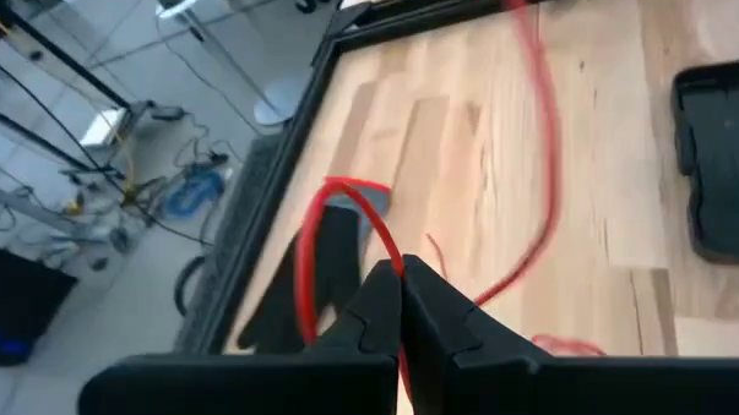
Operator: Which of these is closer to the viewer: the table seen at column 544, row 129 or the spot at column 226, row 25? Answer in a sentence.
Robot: The table seen at column 544, row 129 is nearer.
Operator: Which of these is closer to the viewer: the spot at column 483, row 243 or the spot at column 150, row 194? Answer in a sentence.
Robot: The spot at column 483, row 243 is nearer.
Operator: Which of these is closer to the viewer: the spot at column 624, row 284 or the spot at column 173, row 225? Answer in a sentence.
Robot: The spot at column 624, row 284 is nearer.
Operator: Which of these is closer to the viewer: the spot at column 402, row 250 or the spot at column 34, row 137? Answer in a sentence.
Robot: The spot at column 402, row 250 is nearer.
